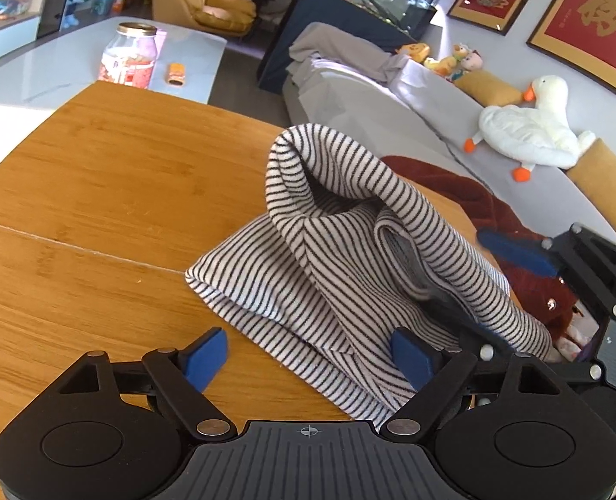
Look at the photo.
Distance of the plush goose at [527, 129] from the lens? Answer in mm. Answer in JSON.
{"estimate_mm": 978}
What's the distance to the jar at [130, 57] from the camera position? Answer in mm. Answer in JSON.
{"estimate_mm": 467}
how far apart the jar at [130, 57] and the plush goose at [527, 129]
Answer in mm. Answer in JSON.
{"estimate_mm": 1296}
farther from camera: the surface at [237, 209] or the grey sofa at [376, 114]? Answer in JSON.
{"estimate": "grey sofa at [376, 114]"}
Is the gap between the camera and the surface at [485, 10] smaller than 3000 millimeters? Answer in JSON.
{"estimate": true}
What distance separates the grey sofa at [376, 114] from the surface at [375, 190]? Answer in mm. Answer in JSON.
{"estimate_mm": 1115}
